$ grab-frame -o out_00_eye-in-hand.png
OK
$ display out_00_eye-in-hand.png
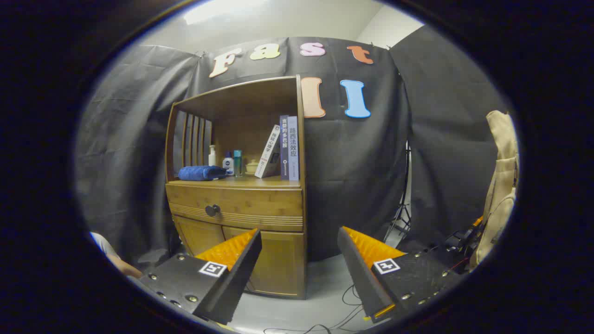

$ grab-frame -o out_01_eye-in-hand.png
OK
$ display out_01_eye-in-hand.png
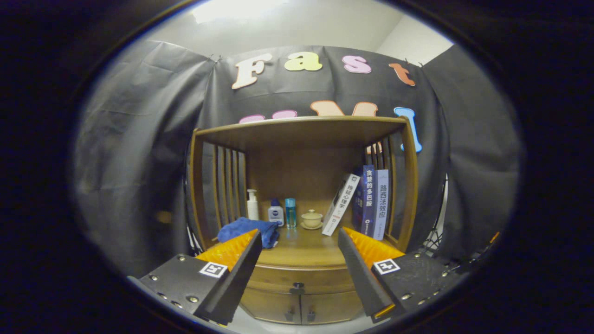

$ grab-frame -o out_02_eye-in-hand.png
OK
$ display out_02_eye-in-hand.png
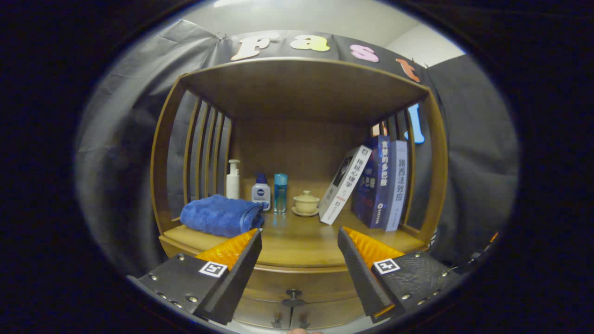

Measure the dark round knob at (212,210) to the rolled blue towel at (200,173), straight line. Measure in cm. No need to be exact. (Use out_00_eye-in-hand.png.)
20

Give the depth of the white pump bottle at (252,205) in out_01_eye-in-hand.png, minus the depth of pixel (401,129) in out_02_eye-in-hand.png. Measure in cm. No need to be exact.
25

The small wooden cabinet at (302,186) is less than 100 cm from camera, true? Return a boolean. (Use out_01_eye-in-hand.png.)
True

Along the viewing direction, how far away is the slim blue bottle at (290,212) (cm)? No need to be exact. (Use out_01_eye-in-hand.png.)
57

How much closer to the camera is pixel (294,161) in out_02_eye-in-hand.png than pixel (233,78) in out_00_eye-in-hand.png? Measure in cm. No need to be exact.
21

